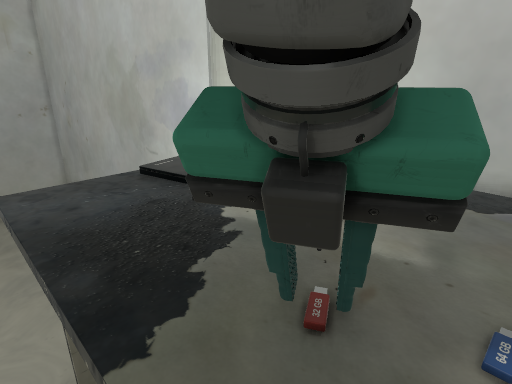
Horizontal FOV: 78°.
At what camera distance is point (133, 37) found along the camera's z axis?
1296 mm

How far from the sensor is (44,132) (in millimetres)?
2404

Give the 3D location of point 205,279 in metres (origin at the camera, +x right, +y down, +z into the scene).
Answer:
(-0.052, 0.090, 0.327)

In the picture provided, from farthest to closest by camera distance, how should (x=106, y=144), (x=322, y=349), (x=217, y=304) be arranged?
(x=106, y=144)
(x=217, y=304)
(x=322, y=349)

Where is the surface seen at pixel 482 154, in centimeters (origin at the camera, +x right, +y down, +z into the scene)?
(8.0, -1.3, 11.1)

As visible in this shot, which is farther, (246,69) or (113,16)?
(113,16)

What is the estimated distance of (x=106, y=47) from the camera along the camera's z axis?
1.497 m

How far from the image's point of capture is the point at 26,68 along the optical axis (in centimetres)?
223.9

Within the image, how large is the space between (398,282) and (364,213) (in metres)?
0.216

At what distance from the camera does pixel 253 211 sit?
1.639 feet

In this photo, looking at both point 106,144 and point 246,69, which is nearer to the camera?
point 246,69

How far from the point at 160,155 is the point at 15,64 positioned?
1.670 meters

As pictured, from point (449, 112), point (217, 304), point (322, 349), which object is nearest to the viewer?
point (449, 112)

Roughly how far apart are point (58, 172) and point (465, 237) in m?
2.826

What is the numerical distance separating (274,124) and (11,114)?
2.795m

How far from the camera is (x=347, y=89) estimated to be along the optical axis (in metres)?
0.096

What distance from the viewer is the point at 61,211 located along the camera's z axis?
1.635 ft

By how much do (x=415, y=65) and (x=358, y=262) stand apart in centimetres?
59.6

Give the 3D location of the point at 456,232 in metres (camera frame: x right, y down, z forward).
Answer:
(0.273, 0.055, 0.430)

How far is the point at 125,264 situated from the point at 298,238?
0.278 meters

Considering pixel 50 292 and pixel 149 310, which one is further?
pixel 50 292

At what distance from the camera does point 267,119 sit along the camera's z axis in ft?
0.389

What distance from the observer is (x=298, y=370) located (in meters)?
0.224
